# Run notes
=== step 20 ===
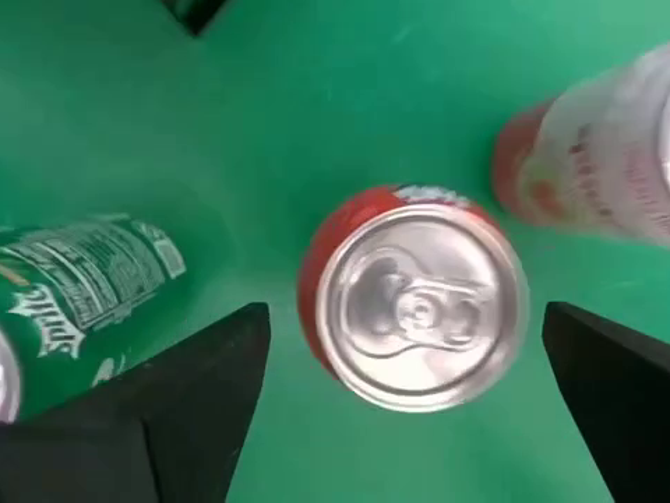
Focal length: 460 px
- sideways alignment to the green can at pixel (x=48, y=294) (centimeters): 9.7 left
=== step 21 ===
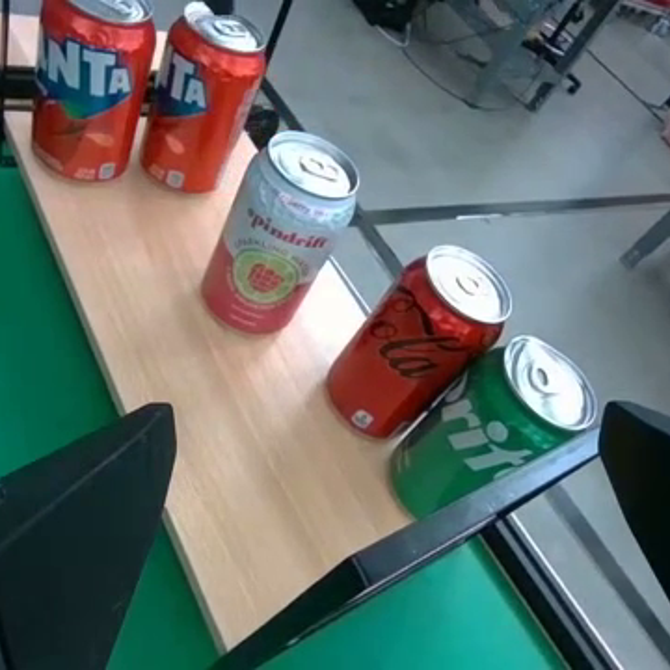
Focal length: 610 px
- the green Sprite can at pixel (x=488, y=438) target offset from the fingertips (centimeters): 6.2 right; 10.1 down; 16.8 forward
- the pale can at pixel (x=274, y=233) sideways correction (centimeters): 4.9 left
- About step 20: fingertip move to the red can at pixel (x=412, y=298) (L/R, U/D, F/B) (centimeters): 0.1 left; 0.4 up; 0.7 forward
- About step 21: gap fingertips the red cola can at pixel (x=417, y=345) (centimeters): 21.9
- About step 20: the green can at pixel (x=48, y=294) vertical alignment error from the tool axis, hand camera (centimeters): 0.3 up
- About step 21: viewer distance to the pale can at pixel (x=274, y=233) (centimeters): 33.2
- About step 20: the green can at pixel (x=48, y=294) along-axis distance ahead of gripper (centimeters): 1.1
